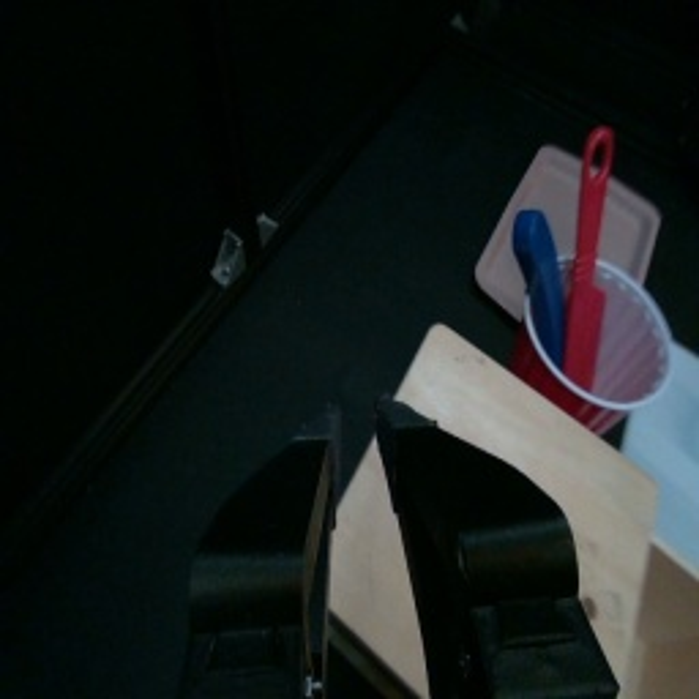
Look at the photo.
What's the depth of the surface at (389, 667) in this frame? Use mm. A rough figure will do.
218
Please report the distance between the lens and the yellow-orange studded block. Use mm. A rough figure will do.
No yellow-orange studded block in this image.
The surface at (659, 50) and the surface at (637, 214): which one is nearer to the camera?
surface at (637, 214)
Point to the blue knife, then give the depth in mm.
(536, 274), 293 millimetres
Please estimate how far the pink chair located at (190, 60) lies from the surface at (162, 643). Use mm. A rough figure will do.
No pink chair visible.
